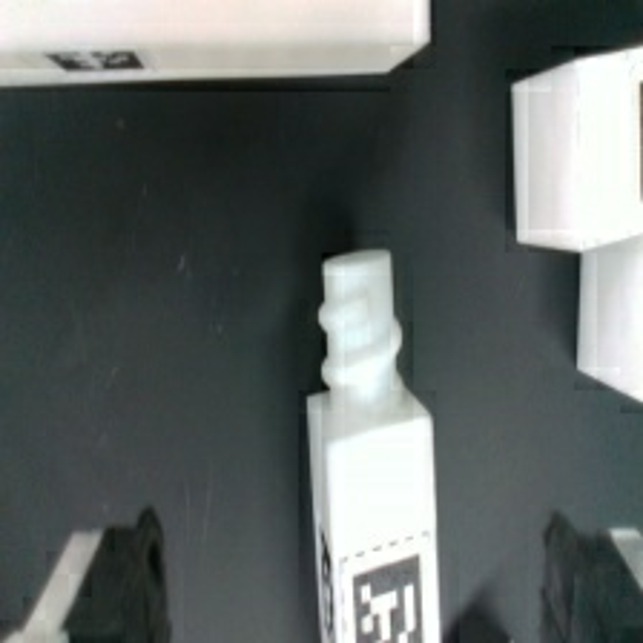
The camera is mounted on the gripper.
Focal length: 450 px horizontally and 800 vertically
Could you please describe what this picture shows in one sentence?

Several white plastic-looking parts, some with black-and-white square markers, lie on a dark surface, with dark gripper fingertips visible at the lower left and right.

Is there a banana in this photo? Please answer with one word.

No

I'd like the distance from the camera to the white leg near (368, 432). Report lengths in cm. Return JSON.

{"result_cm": 12.2}

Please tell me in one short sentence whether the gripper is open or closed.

The gripper is open.

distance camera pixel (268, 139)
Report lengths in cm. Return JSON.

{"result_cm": 13.9}

